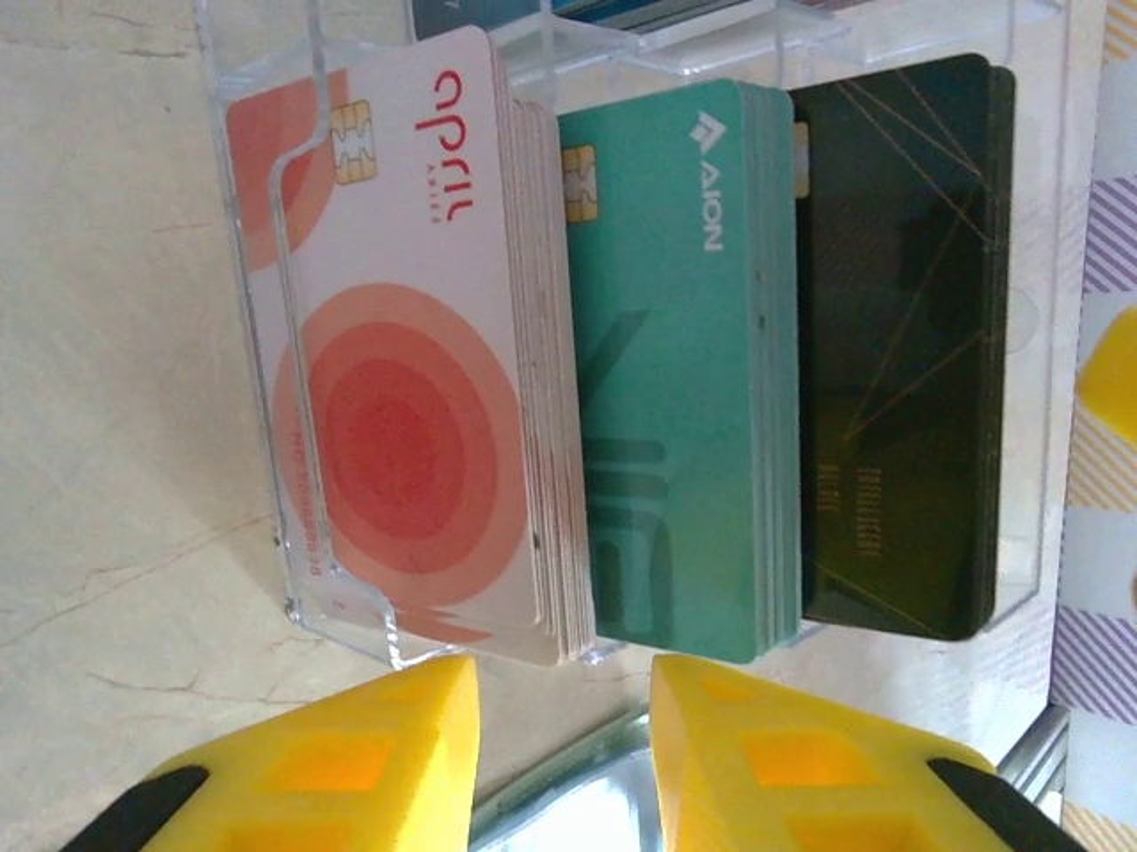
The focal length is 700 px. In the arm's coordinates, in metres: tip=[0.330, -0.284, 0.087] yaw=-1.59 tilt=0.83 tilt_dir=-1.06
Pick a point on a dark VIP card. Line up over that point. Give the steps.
Dark VIP card: at (906, 205)
Where the gripper would land: (452, 641)
Offset right in the image ≈ 0.044 m
Offset up in the image ≈ 0.066 m
Image right, in the arm's axes = (cos(yaw), sin(yaw)) = (cos(-1.59), sin(-1.59)) = (-0.019, -1.000)
Image up, in the arm's axes = (-sin(yaw), cos(yaw)) = (1.000, -0.019)
Move = offset right * image right + offset up * image up = 0.044 * (-0.019, -1.000) + 0.066 * (1.000, -0.019) = (0.065, -0.045) m
Target = tip + move = (0.330, -0.284) + (0.065, -0.045) = (0.395, -0.329) m
Length of the move = sqrt(0.065^2 + (-0.045)^2) = 0.079 m
Lined up already (within 0.02 m)? 0.079 >= 0.02, so no
